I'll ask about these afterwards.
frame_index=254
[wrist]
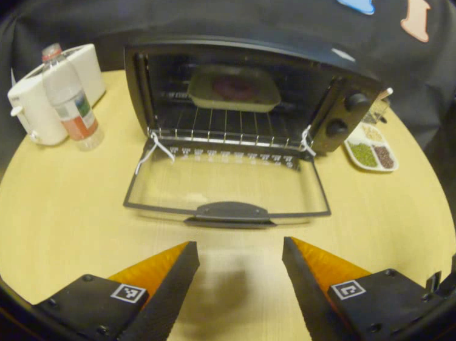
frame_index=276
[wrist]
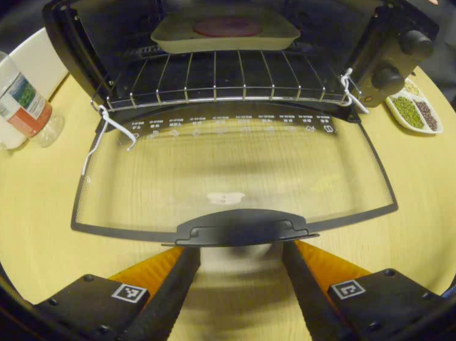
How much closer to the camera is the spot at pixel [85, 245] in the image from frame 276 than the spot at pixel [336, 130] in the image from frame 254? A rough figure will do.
10 cm

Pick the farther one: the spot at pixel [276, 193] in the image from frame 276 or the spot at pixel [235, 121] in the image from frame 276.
The spot at pixel [235, 121] in the image from frame 276

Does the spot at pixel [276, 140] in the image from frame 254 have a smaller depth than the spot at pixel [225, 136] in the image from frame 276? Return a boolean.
False

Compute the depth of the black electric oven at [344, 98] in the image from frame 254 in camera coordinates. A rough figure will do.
21 cm

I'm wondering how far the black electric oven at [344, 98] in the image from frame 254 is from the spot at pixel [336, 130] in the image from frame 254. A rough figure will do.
6 cm

